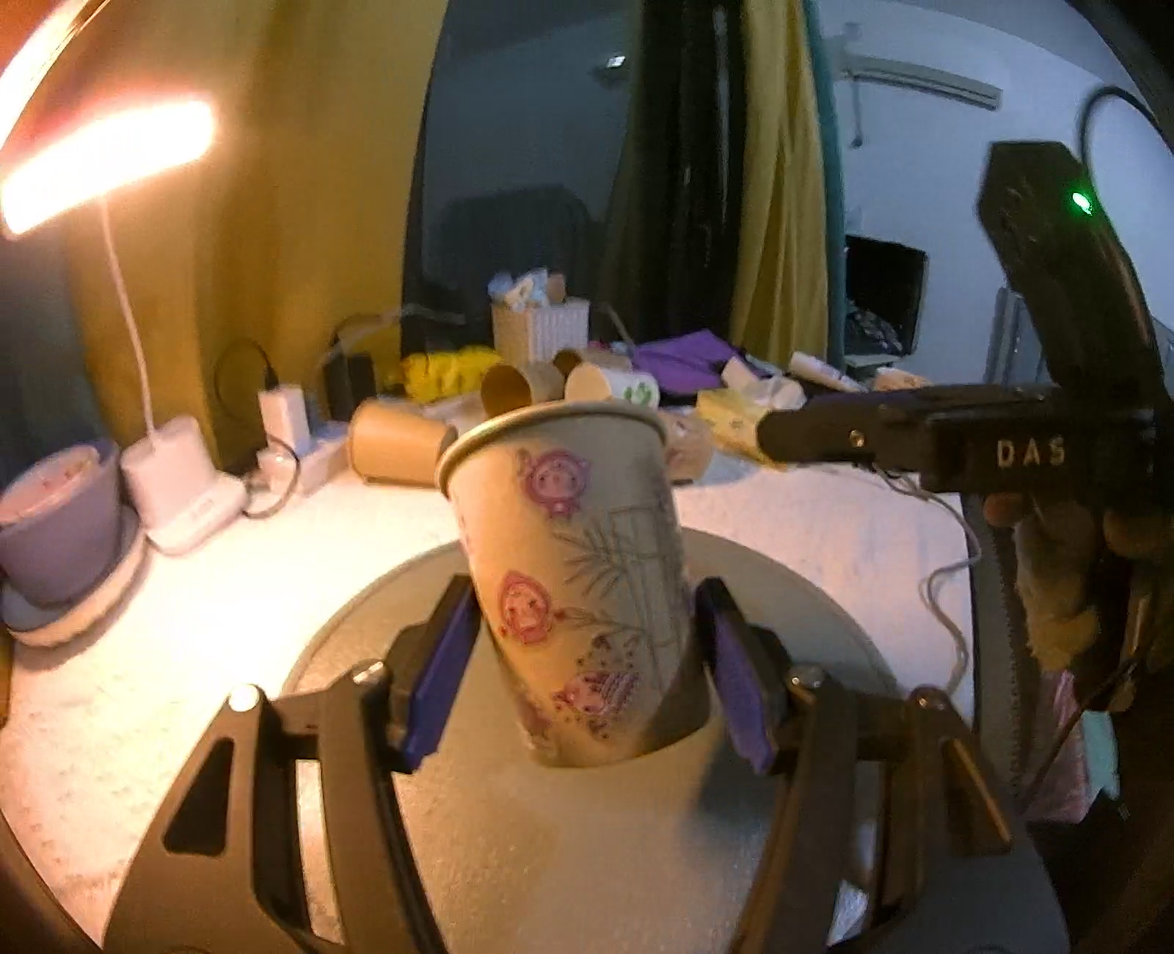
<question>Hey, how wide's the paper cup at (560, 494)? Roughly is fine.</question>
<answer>Approximately 50 mm</answer>
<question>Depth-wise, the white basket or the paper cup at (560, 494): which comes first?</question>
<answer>The paper cup</answer>
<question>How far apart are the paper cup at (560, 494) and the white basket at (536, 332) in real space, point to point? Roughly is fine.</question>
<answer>Approximately 443 mm</answer>
